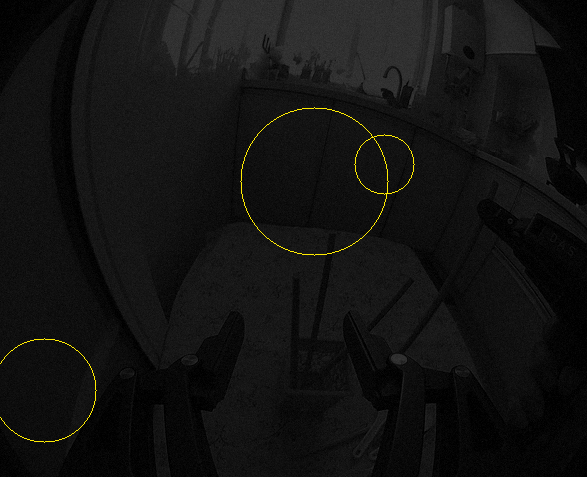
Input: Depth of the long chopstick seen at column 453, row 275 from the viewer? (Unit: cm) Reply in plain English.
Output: The picture puts the long chopstick seen at column 453, row 275 at a depth of 16.0 cm.
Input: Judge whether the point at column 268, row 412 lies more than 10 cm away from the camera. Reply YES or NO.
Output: YES
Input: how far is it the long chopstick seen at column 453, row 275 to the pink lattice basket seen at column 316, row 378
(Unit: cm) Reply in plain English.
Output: From the long chopstick seen at column 453, row 275 to the pink lattice basket seen at column 316, row 378 it is 19.7 cm.
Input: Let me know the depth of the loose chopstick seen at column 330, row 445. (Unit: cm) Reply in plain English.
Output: The distance from the camera to the loose chopstick seen at column 330, row 445 is 22.8 cm.
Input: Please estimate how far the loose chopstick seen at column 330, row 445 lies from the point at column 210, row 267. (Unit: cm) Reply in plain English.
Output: The loose chopstick seen at column 330, row 445 and the point at column 210, row 267 sit about 39.5 cm from each other.
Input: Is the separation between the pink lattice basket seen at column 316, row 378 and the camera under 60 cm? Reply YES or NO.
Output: YES
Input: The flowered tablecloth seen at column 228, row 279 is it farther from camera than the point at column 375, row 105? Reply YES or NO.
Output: NO
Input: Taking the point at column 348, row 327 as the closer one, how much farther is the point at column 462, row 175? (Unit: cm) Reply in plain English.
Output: The depth of the point at column 462, row 175 exceeds that of the point at column 348, row 327 by 82.1 cm.
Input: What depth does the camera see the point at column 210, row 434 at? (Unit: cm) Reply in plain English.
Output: The point at column 210, row 434 is at a depth of 21.4 cm.
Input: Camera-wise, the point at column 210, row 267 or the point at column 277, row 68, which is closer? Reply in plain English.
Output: Of the point at column 210, row 267 and the point at column 277, row 68, nearest the camera position is the point at column 210, row 267.
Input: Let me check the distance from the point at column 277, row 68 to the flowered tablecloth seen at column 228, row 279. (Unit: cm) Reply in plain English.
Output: distance from the point at column 277, row 68 to the flowered tablecloth seen at column 228, row 279 is roughly 141.5 cm
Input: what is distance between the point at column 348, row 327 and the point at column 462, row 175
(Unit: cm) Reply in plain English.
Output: The distance of the point at column 348, row 327 from the point at column 462, row 175 is about 130.4 cm.
